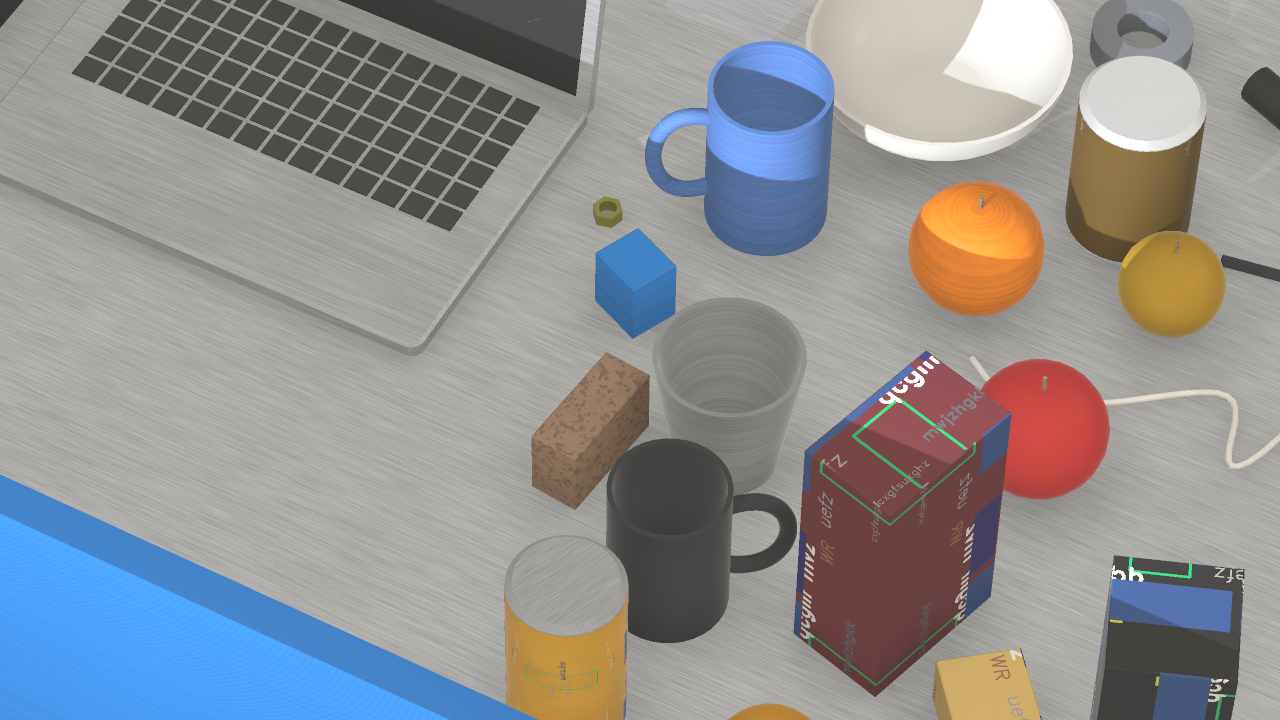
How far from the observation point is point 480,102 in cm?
293.3

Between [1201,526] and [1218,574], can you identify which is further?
[1201,526]

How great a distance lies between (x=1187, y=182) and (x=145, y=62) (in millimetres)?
636

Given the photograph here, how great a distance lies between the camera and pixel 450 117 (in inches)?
115.17

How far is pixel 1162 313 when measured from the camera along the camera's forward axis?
110.42 inches

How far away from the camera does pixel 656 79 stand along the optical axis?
2.96 meters

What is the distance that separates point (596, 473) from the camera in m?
2.76

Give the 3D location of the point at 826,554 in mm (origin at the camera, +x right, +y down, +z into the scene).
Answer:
(101, 105, 2623)

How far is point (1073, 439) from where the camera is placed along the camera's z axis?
2.71m

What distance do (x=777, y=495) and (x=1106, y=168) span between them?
0.27 metres

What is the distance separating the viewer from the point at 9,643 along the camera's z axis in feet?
7.96

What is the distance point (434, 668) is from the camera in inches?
105.83

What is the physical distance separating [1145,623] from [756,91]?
526 millimetres

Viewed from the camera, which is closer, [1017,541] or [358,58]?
[1017,541]

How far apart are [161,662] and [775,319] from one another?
1.684ft

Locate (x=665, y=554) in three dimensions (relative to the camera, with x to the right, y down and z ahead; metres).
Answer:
(0.014, 0.106, 2.636)
